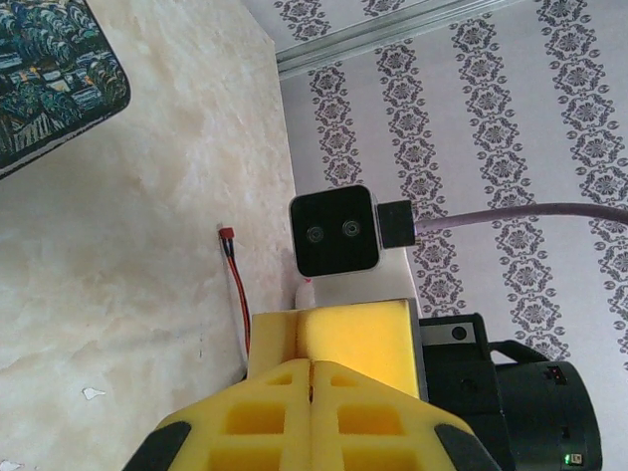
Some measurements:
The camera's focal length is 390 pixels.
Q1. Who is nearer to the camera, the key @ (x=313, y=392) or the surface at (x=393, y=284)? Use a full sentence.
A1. Between the key @ (x=313, y=392) and the surface at (x=393, y=284), the one more in the foreground is the key @ (x=313, y=392).

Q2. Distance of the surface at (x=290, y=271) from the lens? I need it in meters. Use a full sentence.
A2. From the lens, the surface at (x=290, y=271) is about 0.580 m away.

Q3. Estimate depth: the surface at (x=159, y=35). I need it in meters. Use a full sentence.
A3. From where the picture was taken, the surface at (x=159, y=35) is about 0.368 m away.

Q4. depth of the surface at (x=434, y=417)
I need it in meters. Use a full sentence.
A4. The distance between the lens and the surface at (x=434, y=417) is 0.066 m.

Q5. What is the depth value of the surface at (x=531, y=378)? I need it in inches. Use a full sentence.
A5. The estimated depth of the surface at (x=531, y=378) from the camera is 8.2 in.

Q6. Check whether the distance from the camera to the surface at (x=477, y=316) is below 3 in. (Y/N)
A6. N.

